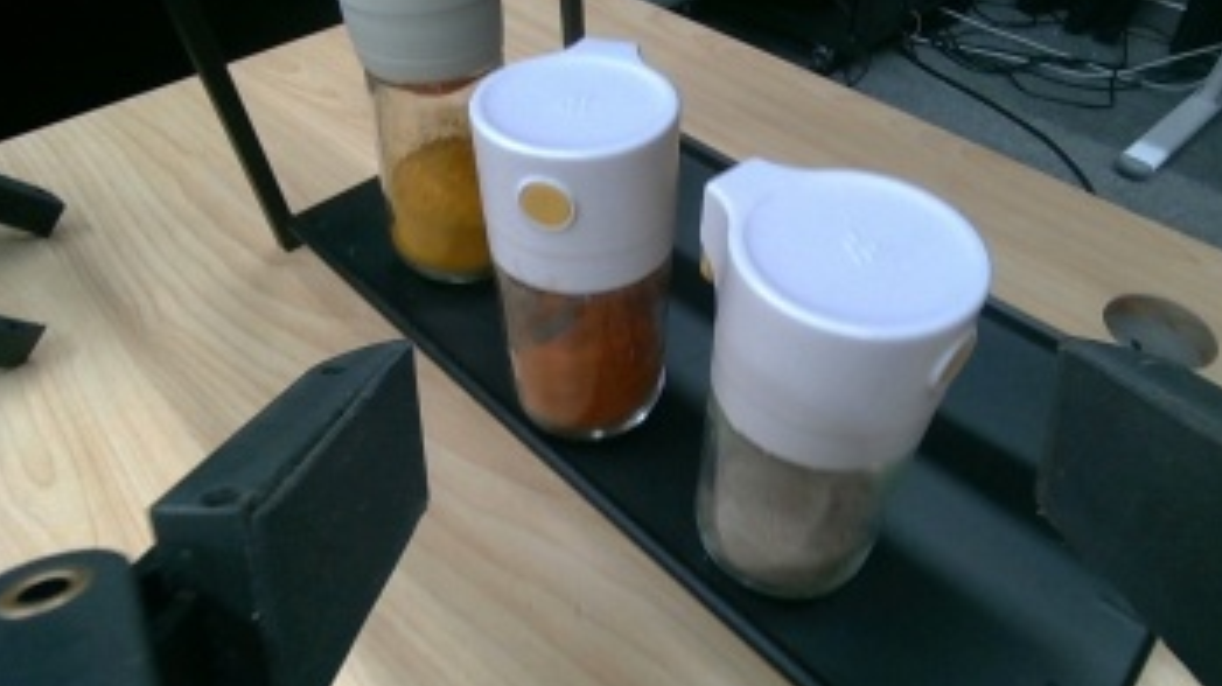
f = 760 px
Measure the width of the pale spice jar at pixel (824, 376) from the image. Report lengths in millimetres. 56 millimetres
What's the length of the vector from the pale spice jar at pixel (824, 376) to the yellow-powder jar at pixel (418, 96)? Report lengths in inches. 7.7 inches
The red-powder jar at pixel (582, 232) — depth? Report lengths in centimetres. 21.1 centimetres
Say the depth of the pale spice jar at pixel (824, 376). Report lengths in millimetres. 164 millimetres
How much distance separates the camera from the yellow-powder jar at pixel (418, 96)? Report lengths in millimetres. 280 millimetres
